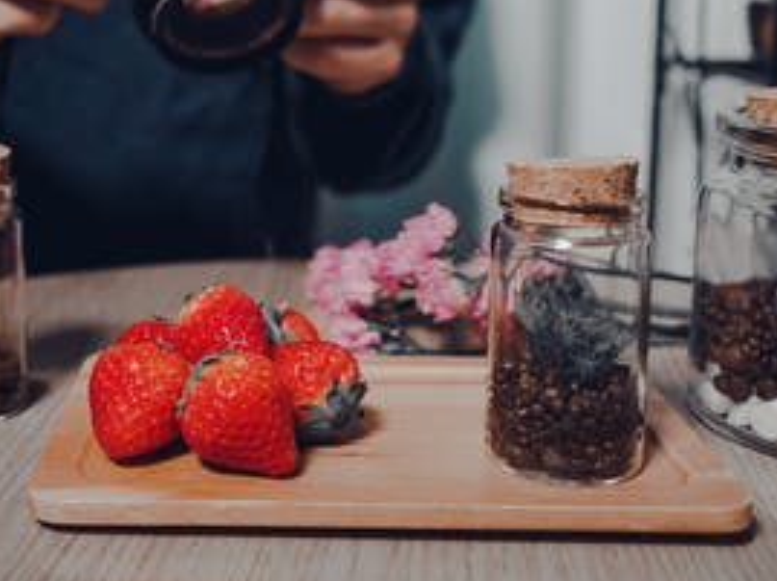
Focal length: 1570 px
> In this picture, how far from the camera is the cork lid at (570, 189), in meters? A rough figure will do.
Roughly 0.48 m from the viewpoint.
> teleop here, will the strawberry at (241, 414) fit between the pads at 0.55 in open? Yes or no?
No
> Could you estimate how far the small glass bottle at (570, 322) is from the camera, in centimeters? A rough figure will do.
Approximately 49 cm.
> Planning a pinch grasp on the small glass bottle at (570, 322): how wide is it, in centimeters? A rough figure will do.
Close to 5 cm.
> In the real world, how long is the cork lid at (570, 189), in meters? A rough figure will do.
Somewhere around 0.04 m.
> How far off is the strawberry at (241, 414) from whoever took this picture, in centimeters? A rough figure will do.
That's 48 cm.
